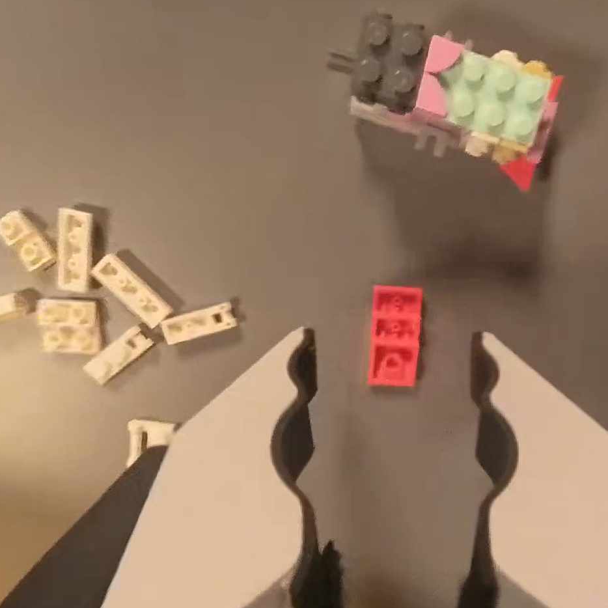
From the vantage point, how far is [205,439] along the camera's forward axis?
0.096m

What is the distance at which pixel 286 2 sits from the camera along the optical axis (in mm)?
169

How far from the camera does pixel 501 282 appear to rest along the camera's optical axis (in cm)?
17.2

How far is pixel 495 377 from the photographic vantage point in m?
0.109

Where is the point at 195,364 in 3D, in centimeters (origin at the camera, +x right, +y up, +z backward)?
(-3.4, -2.3, -18.6)

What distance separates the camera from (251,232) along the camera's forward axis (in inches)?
7.02

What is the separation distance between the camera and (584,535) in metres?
0.066

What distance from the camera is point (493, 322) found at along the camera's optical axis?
17.4cm

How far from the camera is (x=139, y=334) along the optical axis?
18.2 centimetres

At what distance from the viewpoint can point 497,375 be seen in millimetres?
108
